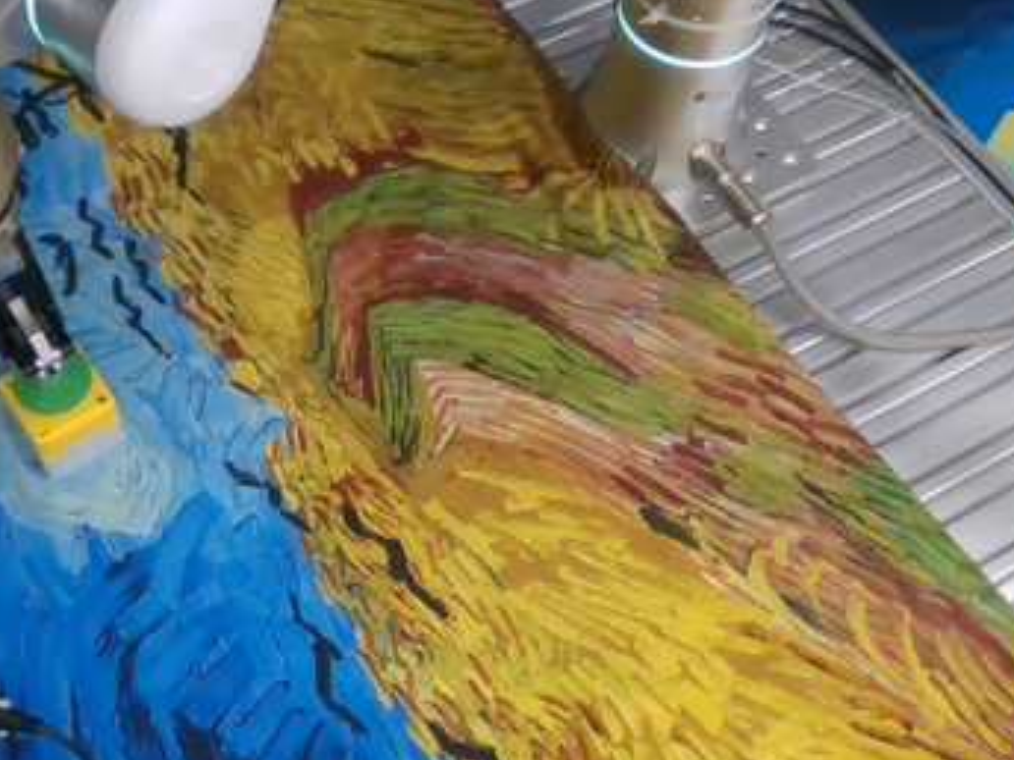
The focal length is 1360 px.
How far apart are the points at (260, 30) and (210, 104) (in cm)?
4.6
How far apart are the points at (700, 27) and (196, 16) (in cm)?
54.6
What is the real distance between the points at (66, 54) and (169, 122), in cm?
6.2
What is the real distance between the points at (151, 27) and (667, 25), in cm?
56.1
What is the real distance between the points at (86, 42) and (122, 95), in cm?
3.1
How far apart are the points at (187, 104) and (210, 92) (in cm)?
1.5
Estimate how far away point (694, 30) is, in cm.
107.1
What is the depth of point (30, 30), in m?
0.708
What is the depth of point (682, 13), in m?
1.061
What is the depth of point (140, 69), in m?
0.661
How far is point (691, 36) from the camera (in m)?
1.077
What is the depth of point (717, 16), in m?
1.054
